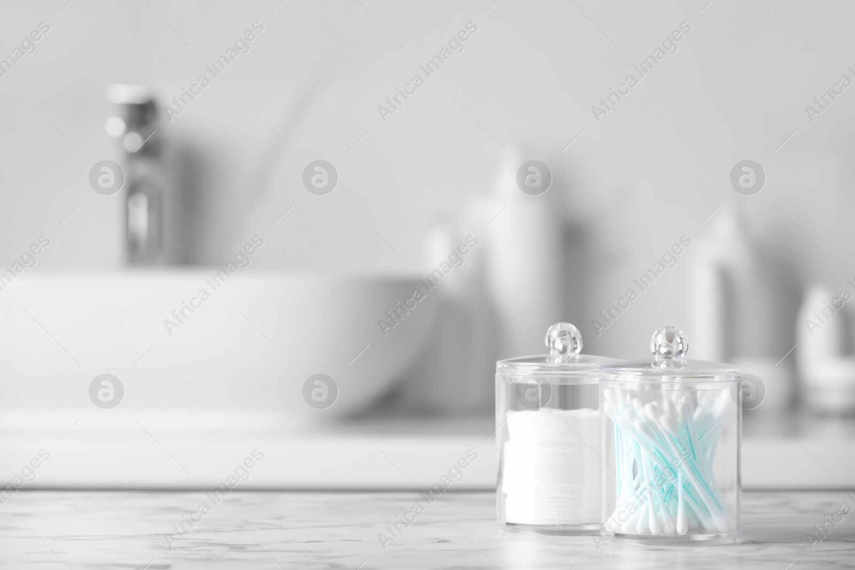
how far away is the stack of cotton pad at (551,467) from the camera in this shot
0.688m

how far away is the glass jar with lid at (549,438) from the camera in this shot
0.688m

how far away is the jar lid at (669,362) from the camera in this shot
0.675m

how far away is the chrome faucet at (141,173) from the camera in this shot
1.164m

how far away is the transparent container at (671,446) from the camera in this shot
0.655m

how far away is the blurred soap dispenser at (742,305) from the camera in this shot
1.166m

